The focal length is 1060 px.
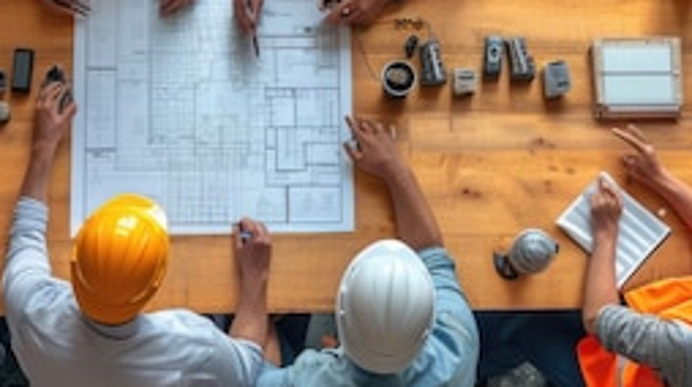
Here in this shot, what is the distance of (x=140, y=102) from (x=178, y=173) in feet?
0.65

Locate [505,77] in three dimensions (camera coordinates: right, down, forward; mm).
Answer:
(387, -286, 2652)

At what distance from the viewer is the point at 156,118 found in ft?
8.29

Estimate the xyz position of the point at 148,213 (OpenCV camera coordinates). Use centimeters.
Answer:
(-41, 4, 221)

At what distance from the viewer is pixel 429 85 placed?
262cm

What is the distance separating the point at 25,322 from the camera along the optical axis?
2.23 metres

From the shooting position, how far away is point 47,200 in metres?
2.46

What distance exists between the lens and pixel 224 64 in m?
2.57

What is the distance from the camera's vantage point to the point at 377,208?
2.56m

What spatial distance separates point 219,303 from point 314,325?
842mm

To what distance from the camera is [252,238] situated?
2475mm

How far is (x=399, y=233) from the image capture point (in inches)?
100

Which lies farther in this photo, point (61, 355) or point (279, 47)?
point (279, 47)

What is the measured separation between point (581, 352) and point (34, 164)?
4.63ft

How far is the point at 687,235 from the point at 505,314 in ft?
1.73

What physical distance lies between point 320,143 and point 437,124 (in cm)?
29

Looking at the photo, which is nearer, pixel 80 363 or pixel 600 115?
pixel 80 363

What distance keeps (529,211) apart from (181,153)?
0.84 metres

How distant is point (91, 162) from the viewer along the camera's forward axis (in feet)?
8.17

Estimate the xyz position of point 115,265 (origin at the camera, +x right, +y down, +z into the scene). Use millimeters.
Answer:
(-452, 142, 2071)
